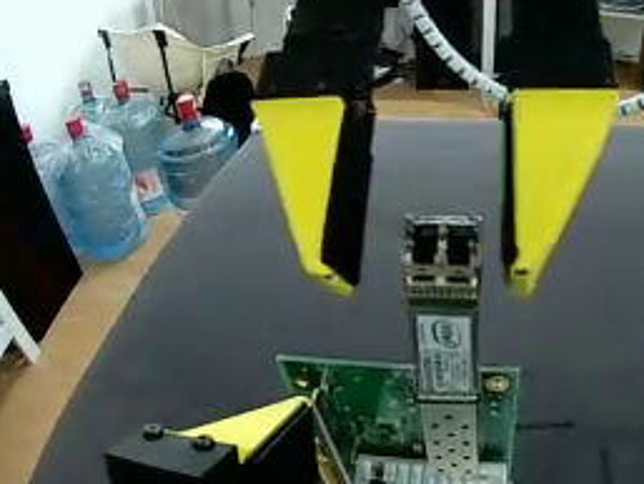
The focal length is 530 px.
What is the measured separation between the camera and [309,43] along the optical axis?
0.13m

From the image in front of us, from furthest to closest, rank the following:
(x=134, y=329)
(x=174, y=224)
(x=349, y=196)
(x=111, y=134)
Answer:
(x=174, y=224) > (x=111, y=134) > (x=134, y=329) > (x=349, y=196)

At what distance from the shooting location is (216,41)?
3.09 m

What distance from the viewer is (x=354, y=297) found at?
1.227 ft

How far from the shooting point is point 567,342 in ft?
0.99

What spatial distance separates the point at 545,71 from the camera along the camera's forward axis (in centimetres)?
10.4

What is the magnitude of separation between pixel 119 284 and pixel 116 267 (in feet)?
0.30

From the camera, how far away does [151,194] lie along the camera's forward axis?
1899 millimetres

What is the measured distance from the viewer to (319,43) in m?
0.13

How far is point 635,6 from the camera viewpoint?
2021 mm

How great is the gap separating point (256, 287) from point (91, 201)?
1.46 meters

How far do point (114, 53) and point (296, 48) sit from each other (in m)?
2.16

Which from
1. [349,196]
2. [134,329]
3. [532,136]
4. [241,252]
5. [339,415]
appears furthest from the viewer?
[241,252]

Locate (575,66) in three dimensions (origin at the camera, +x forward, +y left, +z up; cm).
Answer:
(10.3, -5.5, 4.0)

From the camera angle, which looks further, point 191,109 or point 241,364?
point 191,109

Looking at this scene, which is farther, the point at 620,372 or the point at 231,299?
the point at 231,299

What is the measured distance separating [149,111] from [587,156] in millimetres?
1912

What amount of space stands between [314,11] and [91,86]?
2.36 metres

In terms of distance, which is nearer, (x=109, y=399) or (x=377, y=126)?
(x=109, y=399)

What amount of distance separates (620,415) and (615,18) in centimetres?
263.6

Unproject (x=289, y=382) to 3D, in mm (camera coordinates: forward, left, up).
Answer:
(150, 11, -40)

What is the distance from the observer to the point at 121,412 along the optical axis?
32.9 cm

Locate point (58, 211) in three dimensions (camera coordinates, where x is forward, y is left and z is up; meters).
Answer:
(1.683, 0.940, 0.086)
